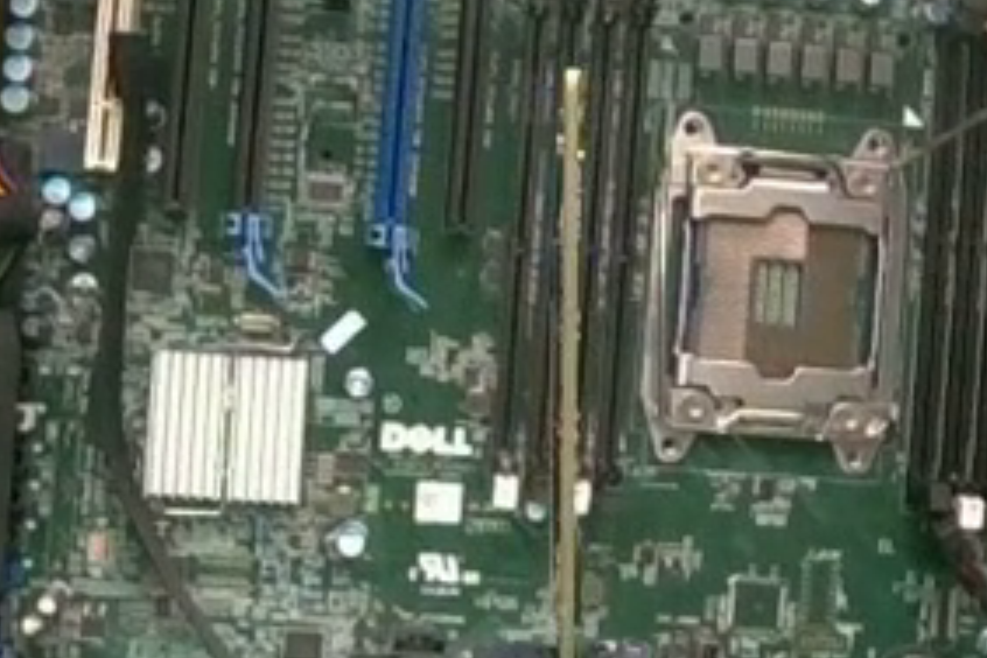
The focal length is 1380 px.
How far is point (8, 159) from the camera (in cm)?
36.9
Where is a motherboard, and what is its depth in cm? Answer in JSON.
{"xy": [397, 50], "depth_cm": 39.5}
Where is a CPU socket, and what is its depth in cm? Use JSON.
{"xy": [778, 260], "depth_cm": 40.9}
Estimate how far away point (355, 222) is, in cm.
40.3
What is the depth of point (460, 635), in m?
0.40
